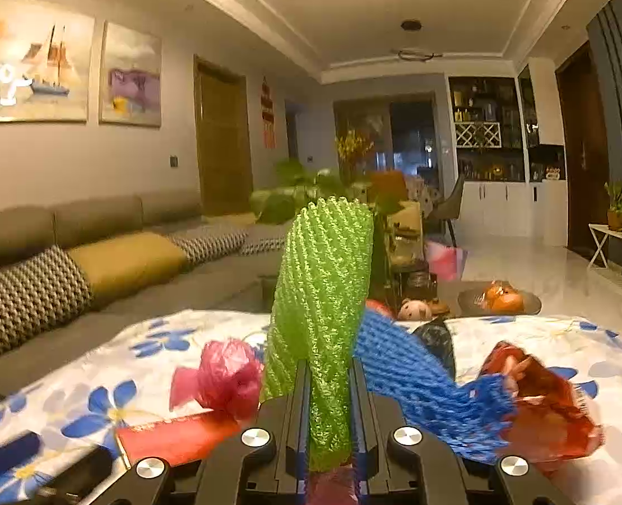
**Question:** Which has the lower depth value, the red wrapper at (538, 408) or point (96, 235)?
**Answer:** The red wrapper at (538, 408) is nearer.

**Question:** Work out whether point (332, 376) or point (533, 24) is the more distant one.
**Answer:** The farther one is point (533, 24).

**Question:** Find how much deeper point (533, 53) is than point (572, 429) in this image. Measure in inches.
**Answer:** It's 116.1 inches farther away.

